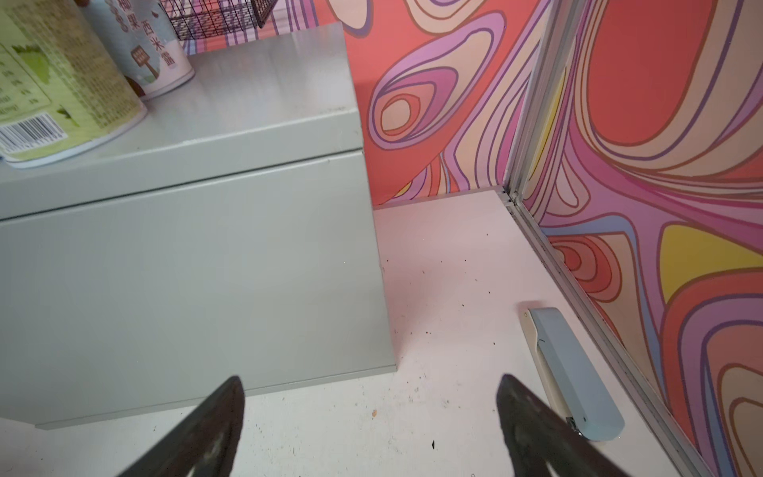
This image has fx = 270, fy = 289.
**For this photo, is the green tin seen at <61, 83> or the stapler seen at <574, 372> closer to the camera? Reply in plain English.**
Comparing the green tin seen at <61, 83> and the stapler seen at <574, 372>, the smaller distance from the camera belongs to the green tin.

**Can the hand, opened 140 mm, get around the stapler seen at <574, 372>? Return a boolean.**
true

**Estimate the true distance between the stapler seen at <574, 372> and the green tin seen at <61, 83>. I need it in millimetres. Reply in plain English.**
The stapler seen at <574, 372> and the green tin seen at <61, 83> are 469 mm apart.

